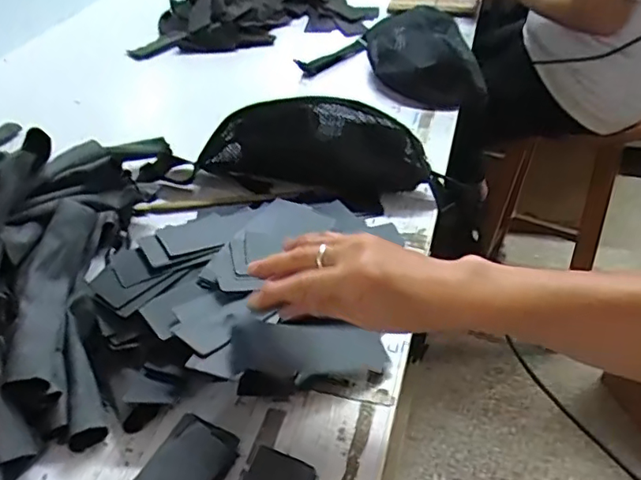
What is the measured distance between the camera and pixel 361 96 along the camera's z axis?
0.933m

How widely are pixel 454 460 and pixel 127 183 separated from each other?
99.4 centimetres

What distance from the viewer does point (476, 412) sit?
1.309m

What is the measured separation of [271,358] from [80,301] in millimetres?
195

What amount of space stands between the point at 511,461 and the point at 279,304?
1036 millimetres

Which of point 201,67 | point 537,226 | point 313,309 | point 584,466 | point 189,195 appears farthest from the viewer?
point 537,226

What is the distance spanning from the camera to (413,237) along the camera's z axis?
2.022ft

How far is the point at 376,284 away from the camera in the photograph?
36.7 cm

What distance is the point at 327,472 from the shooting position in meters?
0.420

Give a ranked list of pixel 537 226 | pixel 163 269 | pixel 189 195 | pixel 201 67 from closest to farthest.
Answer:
pixel 163 269
pixel 189 195
pixel 201 67
pixel 537 226

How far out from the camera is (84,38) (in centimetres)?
119.5

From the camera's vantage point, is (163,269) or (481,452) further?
(481,452)

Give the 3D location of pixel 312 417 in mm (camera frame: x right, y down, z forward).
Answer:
(-7, 145, 454)

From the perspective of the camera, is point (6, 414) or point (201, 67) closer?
point (6, 414)

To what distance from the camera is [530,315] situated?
0.395 meters

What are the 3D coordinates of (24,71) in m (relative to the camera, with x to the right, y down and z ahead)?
(-0.641, -0.365, 1.207)

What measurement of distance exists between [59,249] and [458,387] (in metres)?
1.084

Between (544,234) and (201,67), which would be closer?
(201,67)

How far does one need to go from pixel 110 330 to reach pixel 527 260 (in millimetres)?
1528

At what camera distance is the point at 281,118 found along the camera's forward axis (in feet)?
2.284

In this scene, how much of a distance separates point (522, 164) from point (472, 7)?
47.6 centimetres

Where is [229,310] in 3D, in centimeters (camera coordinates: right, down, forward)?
(-7.5, 5.8, 45.6)

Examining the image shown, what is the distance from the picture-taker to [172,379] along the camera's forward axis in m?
0.454
